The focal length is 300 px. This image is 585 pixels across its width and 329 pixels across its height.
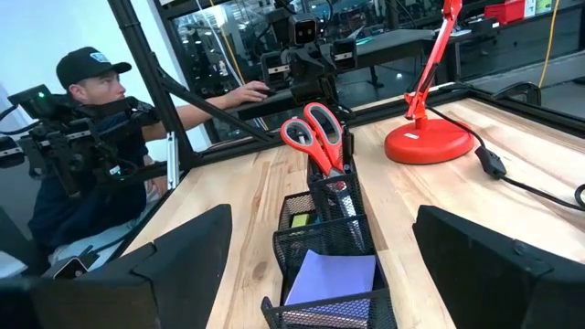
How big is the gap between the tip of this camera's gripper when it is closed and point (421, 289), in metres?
0.219

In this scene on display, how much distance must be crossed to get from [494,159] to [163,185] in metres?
0.701

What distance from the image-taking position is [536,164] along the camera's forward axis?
1.318 ft

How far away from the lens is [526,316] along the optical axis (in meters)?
0.060

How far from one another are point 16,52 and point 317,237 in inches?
109.13

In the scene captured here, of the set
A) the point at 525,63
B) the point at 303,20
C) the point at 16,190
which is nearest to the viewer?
the point at 303,20

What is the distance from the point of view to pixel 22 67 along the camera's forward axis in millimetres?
2089

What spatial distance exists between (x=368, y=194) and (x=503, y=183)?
174 millimetres

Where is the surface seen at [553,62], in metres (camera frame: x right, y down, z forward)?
(2.797, -1.126, 3.222)

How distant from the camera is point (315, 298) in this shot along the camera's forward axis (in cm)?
27.7

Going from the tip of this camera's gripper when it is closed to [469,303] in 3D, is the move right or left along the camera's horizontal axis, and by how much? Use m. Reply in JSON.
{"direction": "right", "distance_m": 0.034}

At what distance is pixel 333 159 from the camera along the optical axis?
1.200 feet

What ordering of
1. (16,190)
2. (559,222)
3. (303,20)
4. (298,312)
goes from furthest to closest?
(16,190) > (303,20) > (559,222) > (298,312)

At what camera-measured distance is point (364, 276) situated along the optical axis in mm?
287

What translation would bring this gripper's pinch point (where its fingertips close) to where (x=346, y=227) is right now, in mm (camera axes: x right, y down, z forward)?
(42, 48, 210)

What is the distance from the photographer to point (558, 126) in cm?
46.6

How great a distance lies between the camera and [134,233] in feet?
1.745

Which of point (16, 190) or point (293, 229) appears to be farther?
point (16, 190)

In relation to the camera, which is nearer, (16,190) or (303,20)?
(303,20)

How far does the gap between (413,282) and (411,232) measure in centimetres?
7.6

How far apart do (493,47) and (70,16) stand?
4529 mm

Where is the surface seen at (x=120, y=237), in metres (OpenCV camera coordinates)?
(-0.322, 0.130, 0.533)

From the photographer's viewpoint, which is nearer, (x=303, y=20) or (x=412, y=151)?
(x=412, y=151)

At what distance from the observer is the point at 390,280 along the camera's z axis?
29.4cm

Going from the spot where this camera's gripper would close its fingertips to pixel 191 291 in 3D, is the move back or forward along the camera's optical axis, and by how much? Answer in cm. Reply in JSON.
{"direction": "back", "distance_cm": 3.5}

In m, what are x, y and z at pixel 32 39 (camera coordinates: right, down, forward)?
(-1.881, -0.889, 2.082)

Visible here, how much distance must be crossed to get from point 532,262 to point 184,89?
756mm
